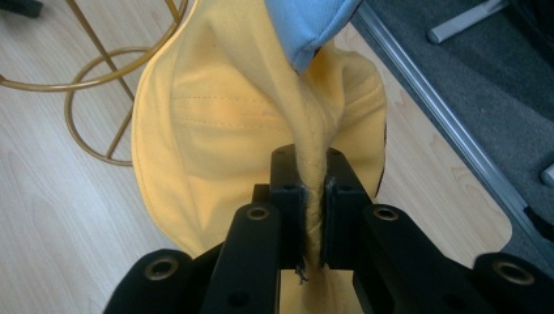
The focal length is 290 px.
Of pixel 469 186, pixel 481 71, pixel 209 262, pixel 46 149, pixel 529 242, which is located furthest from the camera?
pixel 481 71

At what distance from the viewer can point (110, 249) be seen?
306 mm

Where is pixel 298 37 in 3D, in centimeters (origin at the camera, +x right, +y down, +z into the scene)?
(0.6, -3.4, 8.0)

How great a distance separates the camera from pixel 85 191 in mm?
317

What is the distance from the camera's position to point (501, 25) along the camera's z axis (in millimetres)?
1355

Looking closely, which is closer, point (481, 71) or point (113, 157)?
point (113, 157)

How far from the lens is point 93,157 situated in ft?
1.076

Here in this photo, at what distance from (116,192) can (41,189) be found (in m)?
0.078

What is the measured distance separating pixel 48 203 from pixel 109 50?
0.200 metres

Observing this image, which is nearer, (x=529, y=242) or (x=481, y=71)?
(x=529, y=242)

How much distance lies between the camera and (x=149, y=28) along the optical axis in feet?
1.262

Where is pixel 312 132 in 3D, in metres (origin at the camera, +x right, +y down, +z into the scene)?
(0.011, -0.007, 0.088)

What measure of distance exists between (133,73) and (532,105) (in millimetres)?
1597

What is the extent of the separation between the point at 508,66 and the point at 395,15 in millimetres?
577

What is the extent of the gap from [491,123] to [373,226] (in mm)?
1444

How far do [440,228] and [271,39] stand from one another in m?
0.381

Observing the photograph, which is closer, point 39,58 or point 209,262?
point 209,262

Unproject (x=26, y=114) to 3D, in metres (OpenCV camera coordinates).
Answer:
(-0.290, -0.049, 0.328)

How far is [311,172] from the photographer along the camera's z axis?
8.7 centimetres

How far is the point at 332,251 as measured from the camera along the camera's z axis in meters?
0.081

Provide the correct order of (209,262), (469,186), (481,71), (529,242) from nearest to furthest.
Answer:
(209,262) < (469,186) < (529,242) < (481,71)

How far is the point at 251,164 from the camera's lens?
134mm

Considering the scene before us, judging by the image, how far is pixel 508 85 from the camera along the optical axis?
1262 millimetres
